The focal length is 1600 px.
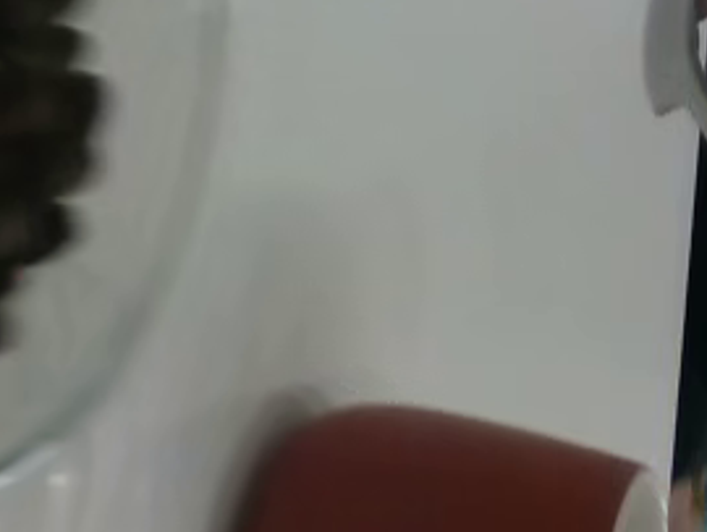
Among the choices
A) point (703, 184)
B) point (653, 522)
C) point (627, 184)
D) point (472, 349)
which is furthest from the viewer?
point (703, 184)

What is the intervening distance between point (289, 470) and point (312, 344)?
0.049 m

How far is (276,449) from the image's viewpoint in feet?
1.307

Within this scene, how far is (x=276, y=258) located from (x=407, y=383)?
0.353ft

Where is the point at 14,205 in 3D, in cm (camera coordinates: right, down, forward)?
(-3.3, -0.6, 15.4)

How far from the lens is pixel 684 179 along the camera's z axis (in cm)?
90.8

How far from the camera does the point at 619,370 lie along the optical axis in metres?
0.778

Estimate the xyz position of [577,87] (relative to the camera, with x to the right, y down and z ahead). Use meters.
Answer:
(0.093, -0.074, 0.670)

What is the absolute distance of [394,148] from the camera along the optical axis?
0.466m

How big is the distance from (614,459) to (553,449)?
14 millimetres

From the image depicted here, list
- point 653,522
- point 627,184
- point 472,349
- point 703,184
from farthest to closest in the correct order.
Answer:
point 703,184, point 627,184, point 472,349, point 653,522

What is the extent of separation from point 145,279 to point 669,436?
623 millimetres

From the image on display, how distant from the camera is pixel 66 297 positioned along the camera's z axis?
0.304 meters

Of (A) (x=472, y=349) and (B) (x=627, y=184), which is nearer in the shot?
(A) (x=472, y=349)

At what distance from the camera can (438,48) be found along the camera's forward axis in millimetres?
499

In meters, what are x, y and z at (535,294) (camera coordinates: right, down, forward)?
(0.070, 0.011, 0.624)

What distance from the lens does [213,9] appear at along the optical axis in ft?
1.158

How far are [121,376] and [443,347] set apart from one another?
21.6 centimetres

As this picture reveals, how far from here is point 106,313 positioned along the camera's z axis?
31.9cm

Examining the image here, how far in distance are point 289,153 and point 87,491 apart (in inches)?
4.48

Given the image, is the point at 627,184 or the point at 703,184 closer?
the point at 627,184

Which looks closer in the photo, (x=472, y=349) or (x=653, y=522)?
(x=653, y=522)

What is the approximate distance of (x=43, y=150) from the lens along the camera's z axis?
159 mm
